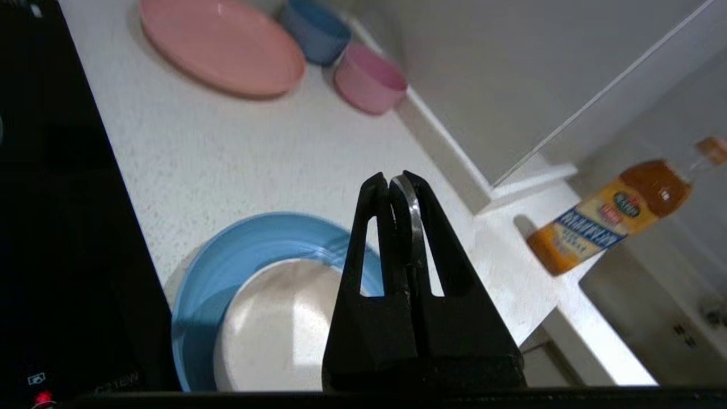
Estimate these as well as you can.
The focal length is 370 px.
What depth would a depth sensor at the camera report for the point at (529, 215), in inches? about 24.3 in
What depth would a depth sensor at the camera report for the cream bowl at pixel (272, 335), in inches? about 9.4 in
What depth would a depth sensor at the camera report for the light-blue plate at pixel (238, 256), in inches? about 11.2 in
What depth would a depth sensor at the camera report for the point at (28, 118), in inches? about 10.3 in
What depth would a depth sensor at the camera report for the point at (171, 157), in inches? about 12.7 in
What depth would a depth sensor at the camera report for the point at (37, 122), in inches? about 10.4 in
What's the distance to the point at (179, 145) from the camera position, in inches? about 13.2 in
